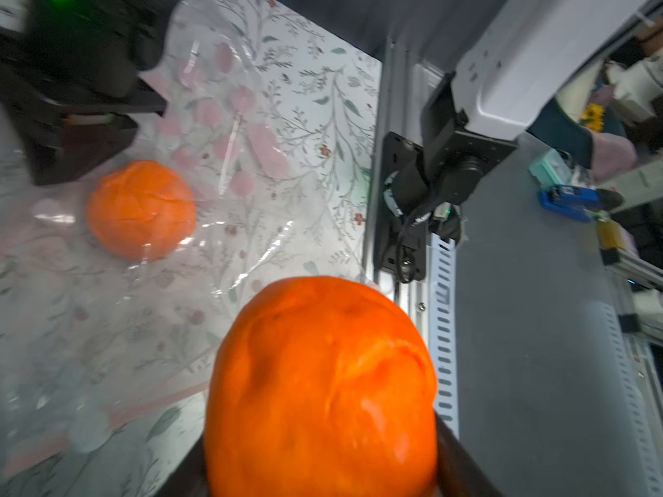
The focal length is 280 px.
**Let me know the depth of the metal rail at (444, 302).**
0.353m

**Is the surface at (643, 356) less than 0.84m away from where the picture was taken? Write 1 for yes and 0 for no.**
1

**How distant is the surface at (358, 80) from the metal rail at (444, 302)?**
0.325m

